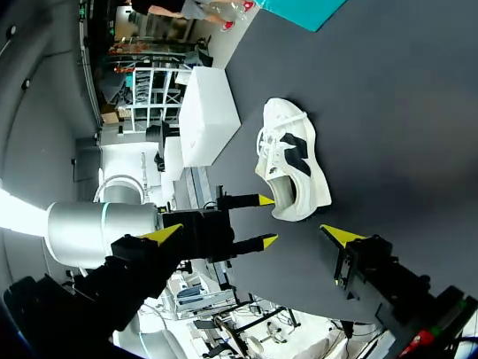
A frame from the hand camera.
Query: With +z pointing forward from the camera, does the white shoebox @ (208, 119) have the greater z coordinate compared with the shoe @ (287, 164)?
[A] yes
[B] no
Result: [A]
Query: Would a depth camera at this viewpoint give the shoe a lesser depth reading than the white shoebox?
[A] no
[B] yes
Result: [B]
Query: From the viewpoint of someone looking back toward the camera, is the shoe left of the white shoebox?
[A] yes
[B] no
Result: [A]
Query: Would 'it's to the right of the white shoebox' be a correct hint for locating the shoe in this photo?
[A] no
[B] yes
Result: [B]
